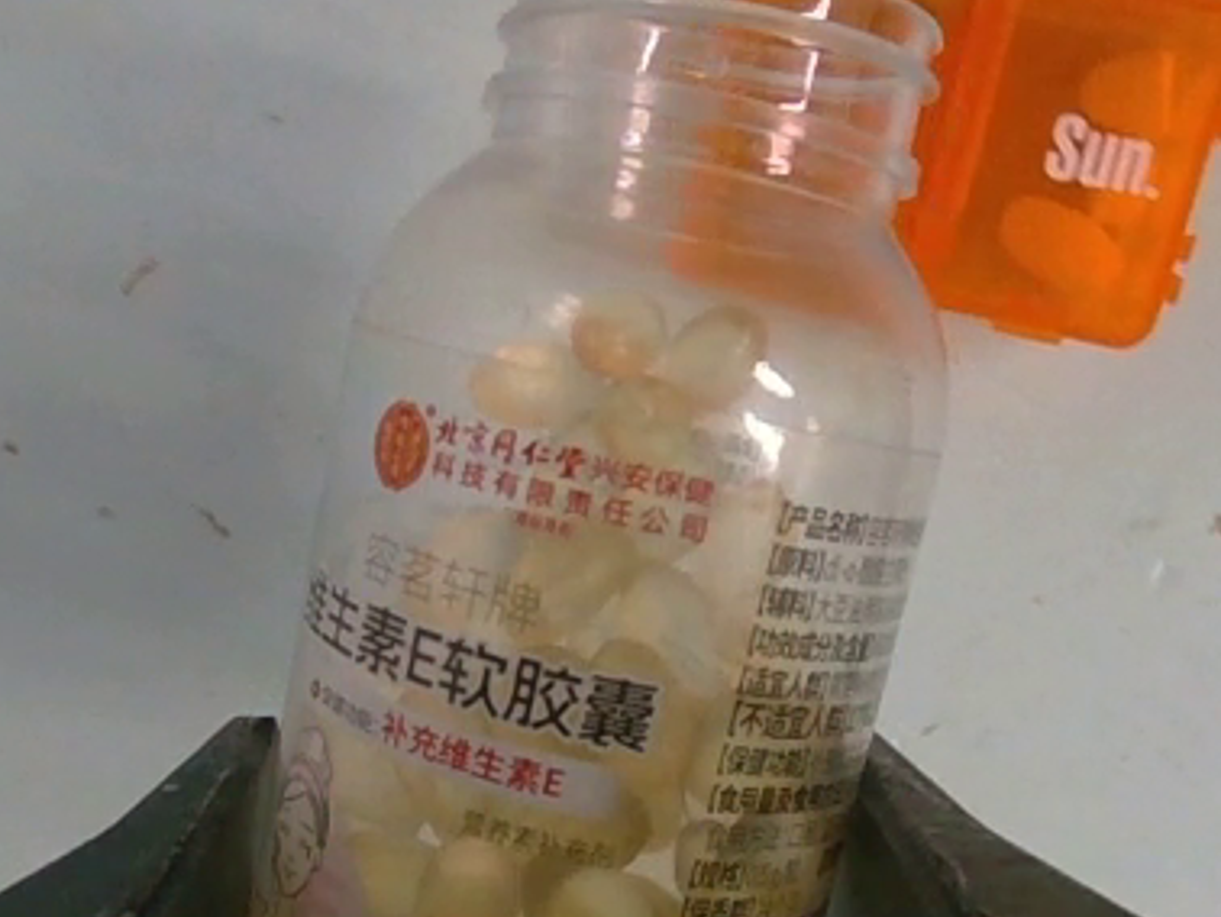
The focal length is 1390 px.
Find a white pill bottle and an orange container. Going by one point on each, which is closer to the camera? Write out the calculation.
White pill bottle: pixel (641, 392), depth ~ 9.8 cm
Orange container: pixel (1086, 104), depth ~ 15.3 cm
Depths: 9.8 < 15.3
Closer: white pill bottle
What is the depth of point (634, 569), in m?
0.099
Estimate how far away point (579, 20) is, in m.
0.101
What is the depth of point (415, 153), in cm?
19.2
